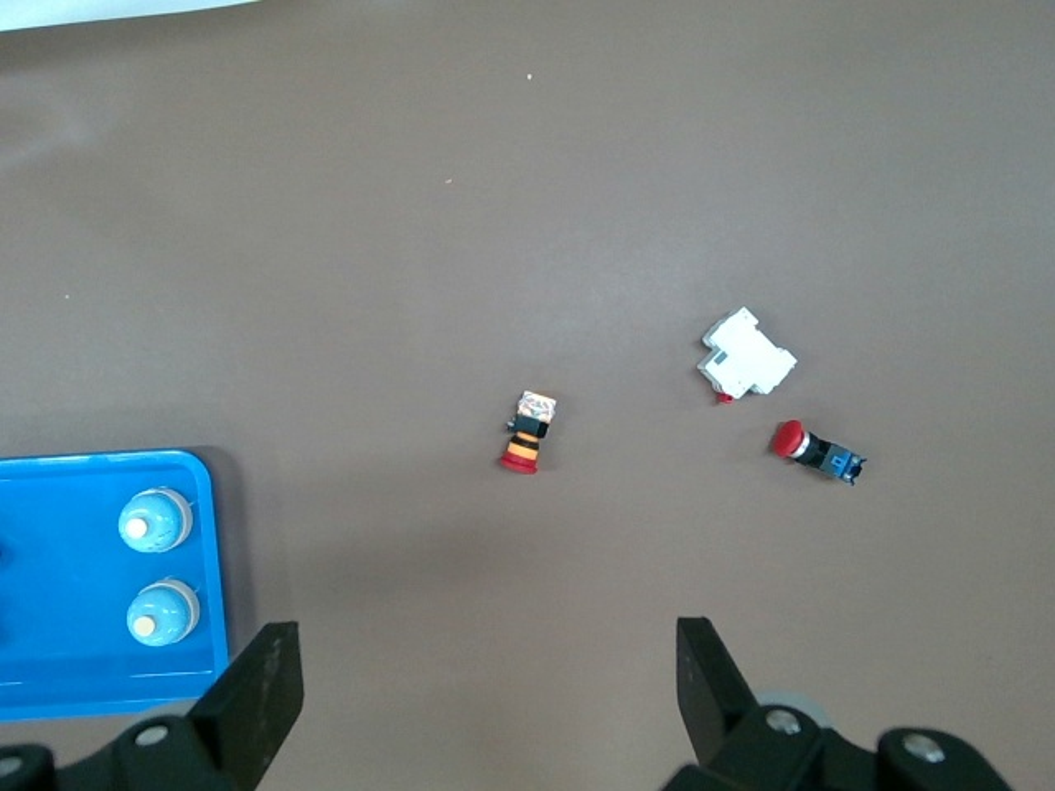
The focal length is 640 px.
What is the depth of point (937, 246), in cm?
61.5
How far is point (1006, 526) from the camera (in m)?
0.631
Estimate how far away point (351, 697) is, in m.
0.658
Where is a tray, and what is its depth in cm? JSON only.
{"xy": [71, 577], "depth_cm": 65.5}
